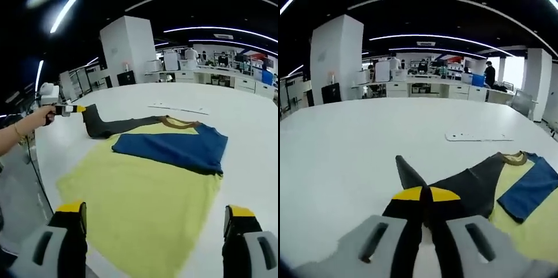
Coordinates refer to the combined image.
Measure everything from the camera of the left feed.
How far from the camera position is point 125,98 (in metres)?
0.838

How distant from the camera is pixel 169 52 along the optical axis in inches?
77.56

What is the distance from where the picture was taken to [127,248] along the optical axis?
13.5 cm

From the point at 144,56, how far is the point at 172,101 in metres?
2.764

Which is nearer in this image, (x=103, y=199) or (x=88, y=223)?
(x=88, y=223)

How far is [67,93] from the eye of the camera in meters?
5.299

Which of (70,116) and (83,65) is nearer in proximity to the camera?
(70,116)

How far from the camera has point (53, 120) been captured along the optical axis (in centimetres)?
34.6

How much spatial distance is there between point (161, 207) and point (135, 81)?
2893mm

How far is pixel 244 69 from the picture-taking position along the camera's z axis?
3.070 meters

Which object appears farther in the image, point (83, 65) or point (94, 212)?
point (83, 65)

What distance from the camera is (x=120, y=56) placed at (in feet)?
8.302

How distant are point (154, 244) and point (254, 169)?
0.854 ft

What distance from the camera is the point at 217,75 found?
355.9cm

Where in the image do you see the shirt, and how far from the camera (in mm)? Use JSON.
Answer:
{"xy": [141, 203], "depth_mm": 203}

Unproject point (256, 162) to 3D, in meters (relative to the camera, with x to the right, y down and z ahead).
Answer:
(0.279, 0.051, 0.188)

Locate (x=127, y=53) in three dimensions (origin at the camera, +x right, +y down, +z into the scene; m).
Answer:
(-0.343, -2.032, 2.389)

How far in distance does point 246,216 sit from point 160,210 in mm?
152
